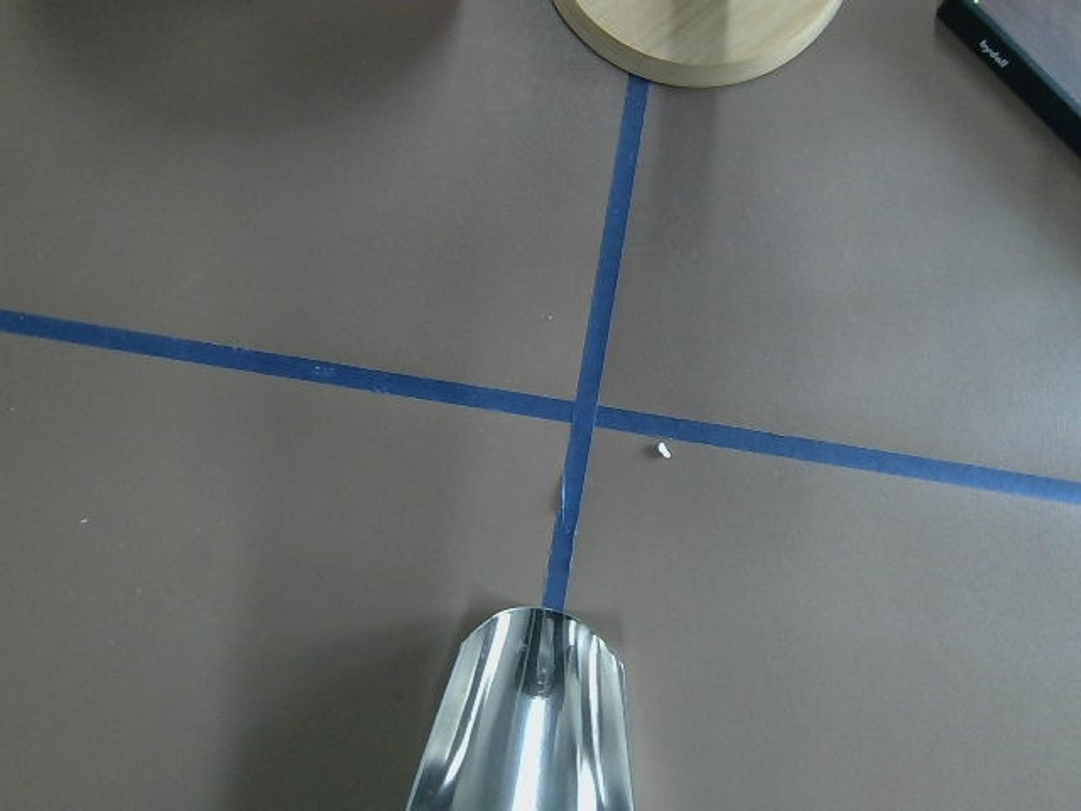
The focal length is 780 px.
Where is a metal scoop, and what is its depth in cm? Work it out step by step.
Position in the image: (531, 718)
Edge pixels: (440, 709), (625, 709)
Size in the image = 625 − 440 = 185 px
Real size ≈ 8.0 cm
Depth = focal length × real size / size in the image = 780 × 8.0 / 185 = 33.7 cm
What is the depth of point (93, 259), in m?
0.36
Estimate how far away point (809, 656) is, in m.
0.35
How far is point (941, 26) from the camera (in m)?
0.37
